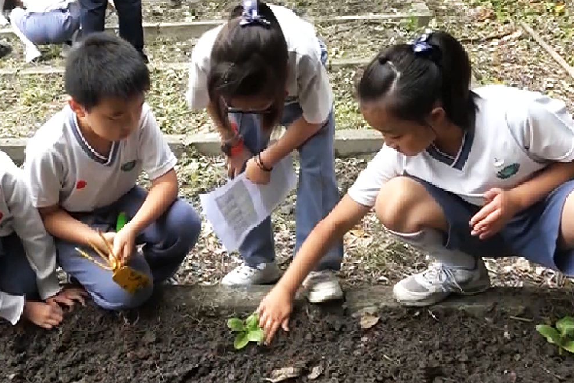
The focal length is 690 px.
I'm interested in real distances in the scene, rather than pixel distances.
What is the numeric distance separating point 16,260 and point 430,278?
123cm

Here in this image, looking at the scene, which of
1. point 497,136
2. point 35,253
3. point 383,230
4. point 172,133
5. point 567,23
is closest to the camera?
point 497,136

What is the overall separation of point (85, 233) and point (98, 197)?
0.14 metres

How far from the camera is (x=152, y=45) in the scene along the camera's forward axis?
199 inches

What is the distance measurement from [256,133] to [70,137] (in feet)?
1.75

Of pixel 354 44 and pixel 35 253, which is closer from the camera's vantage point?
pixel 35 253

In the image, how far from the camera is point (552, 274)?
2.31 meters

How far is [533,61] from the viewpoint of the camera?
4.01m

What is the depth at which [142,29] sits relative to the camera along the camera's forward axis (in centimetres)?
433

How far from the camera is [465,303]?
198 cm

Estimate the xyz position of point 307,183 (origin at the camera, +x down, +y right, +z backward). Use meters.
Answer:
(-0.02, 0.06, -2.05)

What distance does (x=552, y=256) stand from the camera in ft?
5.82

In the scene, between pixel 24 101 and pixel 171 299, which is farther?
pixel 24 101

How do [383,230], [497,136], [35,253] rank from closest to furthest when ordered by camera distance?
[497,136] → [35,253] → [383,230]

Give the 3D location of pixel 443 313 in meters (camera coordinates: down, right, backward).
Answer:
(0.35, 0.45, -1.98)

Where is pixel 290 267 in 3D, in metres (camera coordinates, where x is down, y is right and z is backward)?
(0.21, 0.01, -1.89)

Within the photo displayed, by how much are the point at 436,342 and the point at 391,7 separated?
13.2 ft

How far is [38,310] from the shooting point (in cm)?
201

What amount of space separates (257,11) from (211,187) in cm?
137

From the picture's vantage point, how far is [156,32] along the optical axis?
516 centimetres

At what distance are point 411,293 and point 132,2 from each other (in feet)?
9.41

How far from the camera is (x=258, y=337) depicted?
1936mm

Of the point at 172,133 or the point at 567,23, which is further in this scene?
the point at 567,23
